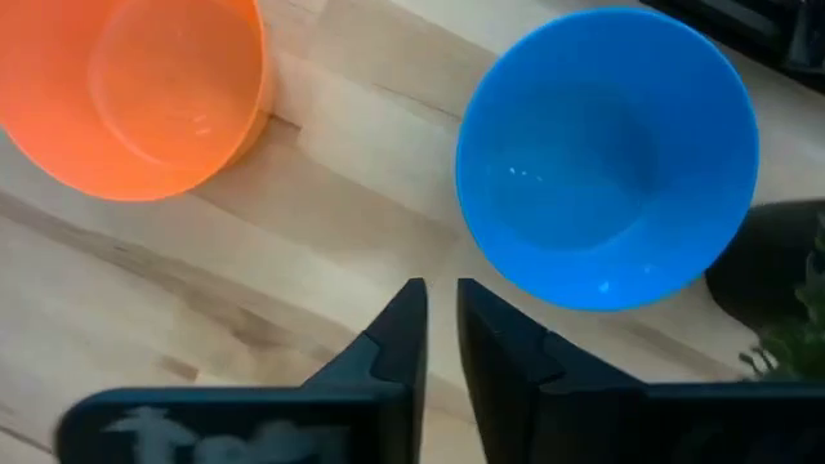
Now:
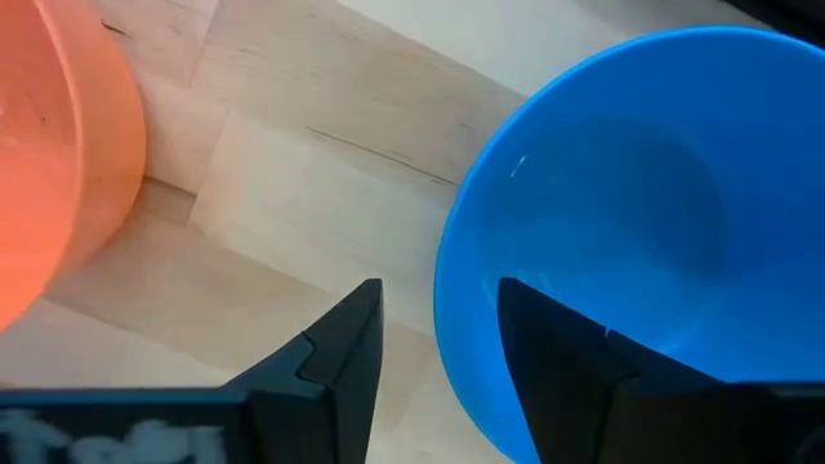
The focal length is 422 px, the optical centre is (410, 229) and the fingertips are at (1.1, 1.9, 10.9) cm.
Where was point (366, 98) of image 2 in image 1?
[412, 65]
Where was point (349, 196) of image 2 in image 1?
[399, 128]
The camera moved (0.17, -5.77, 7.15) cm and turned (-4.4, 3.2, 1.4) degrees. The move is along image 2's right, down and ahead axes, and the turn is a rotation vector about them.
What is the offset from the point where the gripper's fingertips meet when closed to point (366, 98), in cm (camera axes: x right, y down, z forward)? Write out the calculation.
Match in image 1: (412, 65)
Lens distortion: small
Without the rotation = (412, 65) rotated by (4.4, -3.2, -1.4) degrees = (384, 26)
Parallax in y = 26 - 98 = -72 px
Pixels from centre = 26 - 229 = -203 px
Depth = (focal length · move down - pixels from centre · move ahead) / parallax = (422 · (-5.77) - (-203) · 7.15) / (-72) = (-2434.94 - (-1451.45)) / (-72) = -983.49 / (-72) = 13.7 cm
Right of the camera = (x - centre x) · depth / focal length = (366 - 410) · 13.7 / 422 = -1.4 cm
Down from the camera = (y - centre y) · depth / focal length = (98 - 229) · 13.7 / 422 = -4.3 cm
Offset = (right, down, depth) - fingertips = (-1.4, -4.3, 13.7) - (1.1, 1.9, 10.9) = (-2.5, -6.2, 2.8) cm
Would closing now pinch that exact spot? no
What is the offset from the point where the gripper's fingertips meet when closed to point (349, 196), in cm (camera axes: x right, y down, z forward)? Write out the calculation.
Match in image 1: (399, 128)
Lens distortion: small
Without the rotation = (399, 128) rotated by (4.4, -3.2, -1.4) degrees = (372, 93)
Parallax in y = 93 - 196 = -103 px
Pixels from centre = 93 - 229 = -136 px
Depth = (focal length · move down - pixels from centre · move ahead) / parallax = (422 · (-5.77) - (-136) · 7.15) / (-103) = (-2434.94 - (-972.4)) / (-103) = -1462.54 / (-103) = 14.2 cm
Right of the camera = (x - centre x) · depth / focal length = (349 - 410) · 14.2 / 422 = -2.1 cm
Down from the camera = (y - centre y) · depth / focal length = (196 - 229) · 14.2 / 422 = -1.1 cm
Offset = (right, down, depth) - fingertips = (-2.1, -1.1, 14.2) - (1.1, 1.9, 10.9) = (-3.2, -3.0, 3.3) cm
Would closing now pinch that exact spot? no
